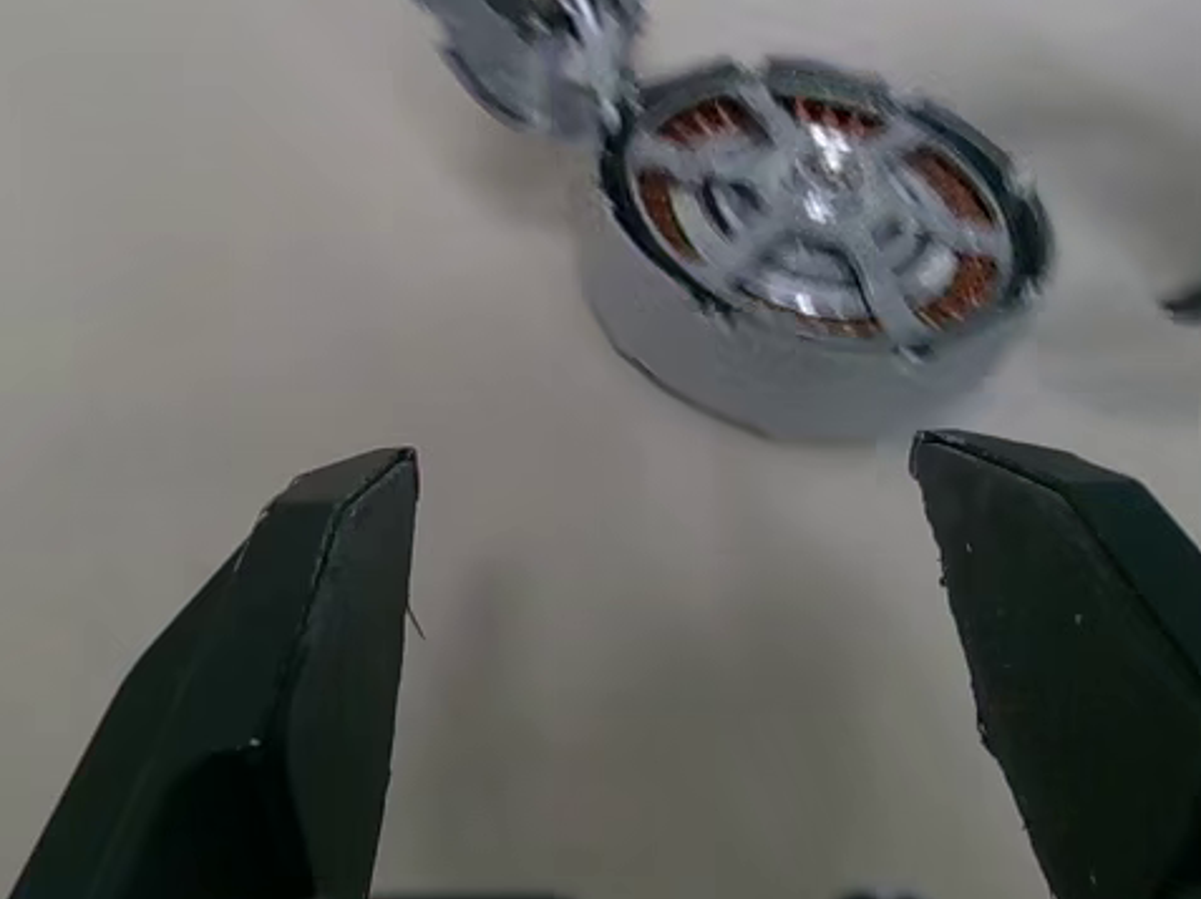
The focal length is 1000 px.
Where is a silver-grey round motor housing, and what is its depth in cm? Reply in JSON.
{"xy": [819, 258], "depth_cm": 17.7}
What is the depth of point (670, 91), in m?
0.201
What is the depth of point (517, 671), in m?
0.140
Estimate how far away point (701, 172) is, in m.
0.186
